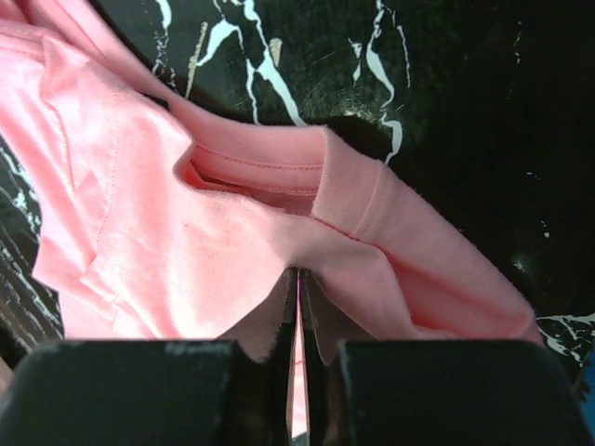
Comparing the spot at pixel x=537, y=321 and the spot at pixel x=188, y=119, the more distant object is the spot at pixel x=188, y=119.
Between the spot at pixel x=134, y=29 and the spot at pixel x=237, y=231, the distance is eight centimetres.
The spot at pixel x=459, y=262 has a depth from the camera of eleven centimetres.
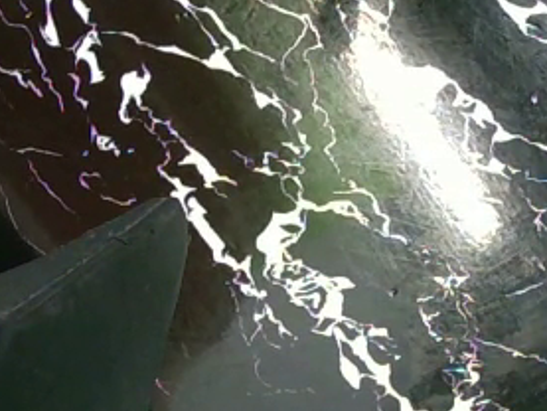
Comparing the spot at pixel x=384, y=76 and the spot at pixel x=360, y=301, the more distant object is the spot at pixel x=360, y=301.
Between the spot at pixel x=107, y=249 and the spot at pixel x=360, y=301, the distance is twenty centimetres.
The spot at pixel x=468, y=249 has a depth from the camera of twenty-nine centimetres.
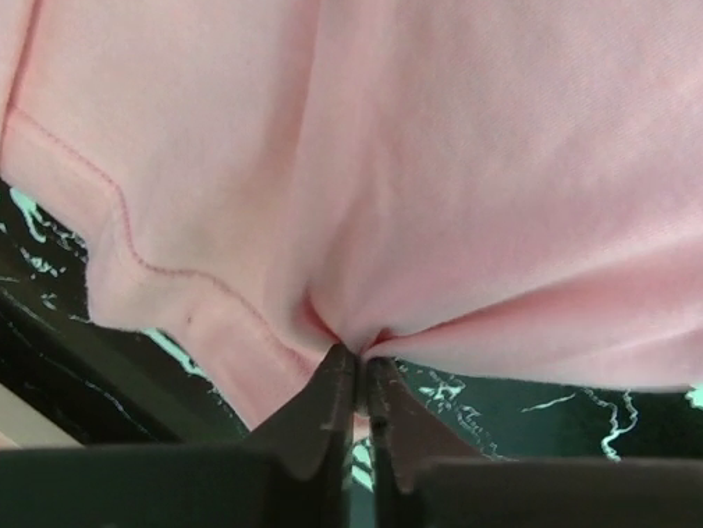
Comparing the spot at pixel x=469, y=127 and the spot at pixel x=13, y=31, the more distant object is the spot at pixel x=13, y=31.
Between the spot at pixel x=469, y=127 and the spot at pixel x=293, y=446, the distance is seven centimetres.
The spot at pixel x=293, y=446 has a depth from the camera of eight centimetres.
